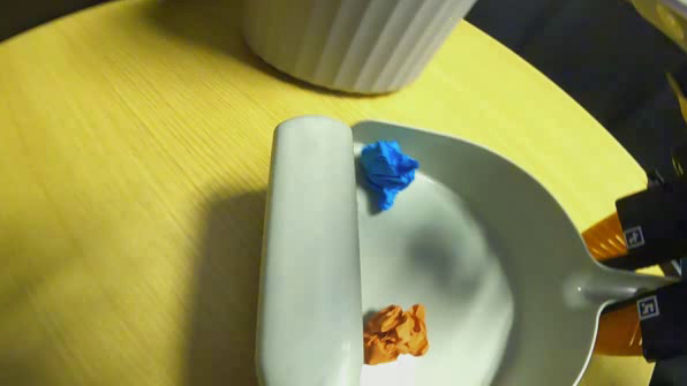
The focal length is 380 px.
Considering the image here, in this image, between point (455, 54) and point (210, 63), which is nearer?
point (210, 63)

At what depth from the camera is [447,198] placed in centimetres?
24.2

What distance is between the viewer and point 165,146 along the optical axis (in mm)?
215

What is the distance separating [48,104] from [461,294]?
328mm

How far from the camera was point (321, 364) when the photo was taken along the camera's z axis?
0.330 ft

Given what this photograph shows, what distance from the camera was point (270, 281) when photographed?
0.378 feet

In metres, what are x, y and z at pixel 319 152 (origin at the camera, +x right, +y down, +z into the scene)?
(-0.009, -0.018, 0.145)

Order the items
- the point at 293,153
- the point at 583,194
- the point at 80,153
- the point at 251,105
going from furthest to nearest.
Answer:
the point at 583,194, the point at 251,105, the point at 80,153, the point at 293,153

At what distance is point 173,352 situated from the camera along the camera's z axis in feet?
0.487

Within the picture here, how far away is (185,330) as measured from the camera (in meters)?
0.157

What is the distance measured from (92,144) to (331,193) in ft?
0.572

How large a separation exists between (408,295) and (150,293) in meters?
0.141

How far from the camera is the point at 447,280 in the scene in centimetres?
21.2

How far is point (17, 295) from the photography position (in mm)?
133

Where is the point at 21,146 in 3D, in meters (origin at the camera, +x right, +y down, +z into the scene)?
(-0.217, -0.046, 0.180)

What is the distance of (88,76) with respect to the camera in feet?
0.757

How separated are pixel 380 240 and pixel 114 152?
0.178 meters

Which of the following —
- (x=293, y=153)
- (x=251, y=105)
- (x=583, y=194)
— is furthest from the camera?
(x=583, y=194)

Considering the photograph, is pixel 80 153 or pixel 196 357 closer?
pixel 196 357

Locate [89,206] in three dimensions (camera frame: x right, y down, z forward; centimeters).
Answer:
(-14.6, 0.5, 17.7)

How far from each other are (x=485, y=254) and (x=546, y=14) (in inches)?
26.85

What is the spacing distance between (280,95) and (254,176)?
0.092 metres

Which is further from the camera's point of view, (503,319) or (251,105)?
(251,105)
